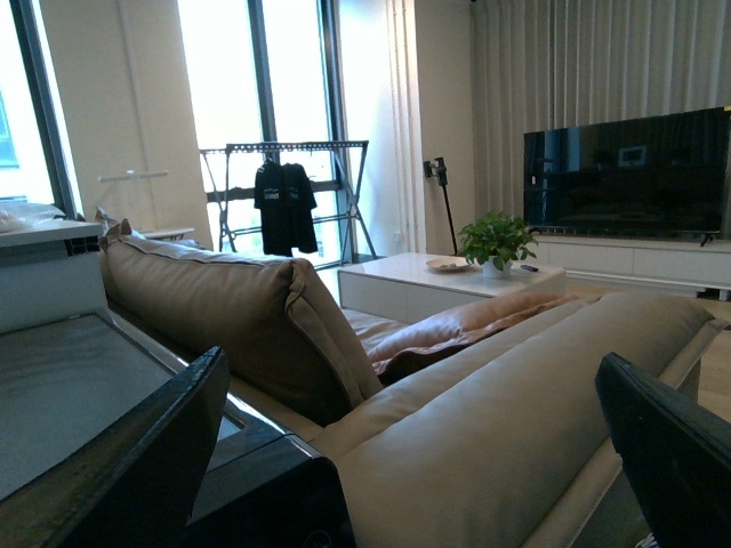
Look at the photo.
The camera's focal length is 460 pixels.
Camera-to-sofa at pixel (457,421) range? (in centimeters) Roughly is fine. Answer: 52 centimeters
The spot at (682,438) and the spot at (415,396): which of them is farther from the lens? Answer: the spot at (415,396)
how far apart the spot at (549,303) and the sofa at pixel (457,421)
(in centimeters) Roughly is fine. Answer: 71 centimeters
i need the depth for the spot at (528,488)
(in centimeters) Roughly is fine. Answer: 47 centimeters
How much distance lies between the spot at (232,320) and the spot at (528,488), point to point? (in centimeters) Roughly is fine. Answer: 44 centimeters
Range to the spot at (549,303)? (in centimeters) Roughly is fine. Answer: 113 centimeters
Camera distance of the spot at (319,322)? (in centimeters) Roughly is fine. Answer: 65 centimeters
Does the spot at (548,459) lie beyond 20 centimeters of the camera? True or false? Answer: true
